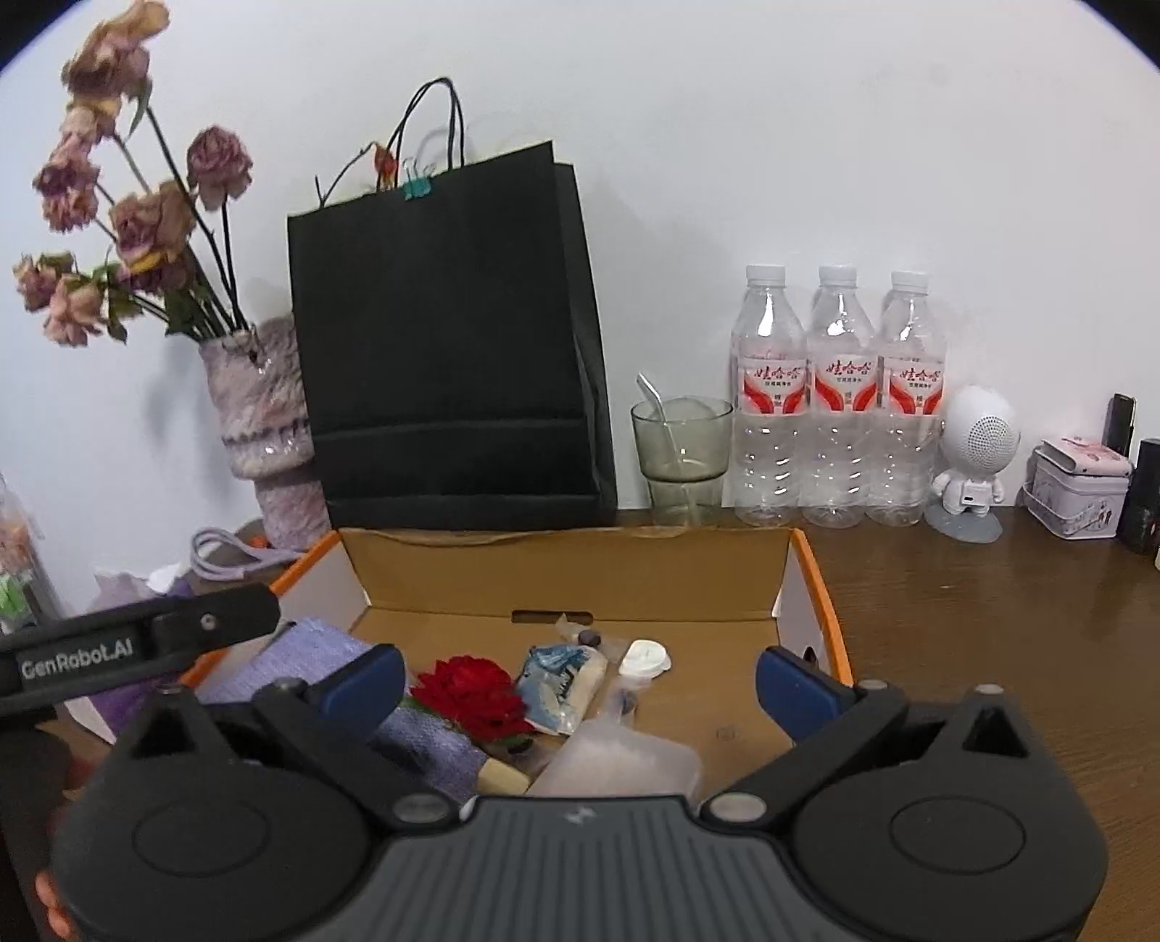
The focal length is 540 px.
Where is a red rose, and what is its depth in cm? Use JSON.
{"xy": [472, 696], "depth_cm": 24.7}
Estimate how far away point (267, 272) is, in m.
0.500
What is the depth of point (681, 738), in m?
0.272
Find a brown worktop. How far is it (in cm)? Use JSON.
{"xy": [977, 600], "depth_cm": 33.0}
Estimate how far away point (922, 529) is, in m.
0.431
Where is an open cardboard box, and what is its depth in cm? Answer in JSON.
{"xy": [565, 571], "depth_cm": 35.9}
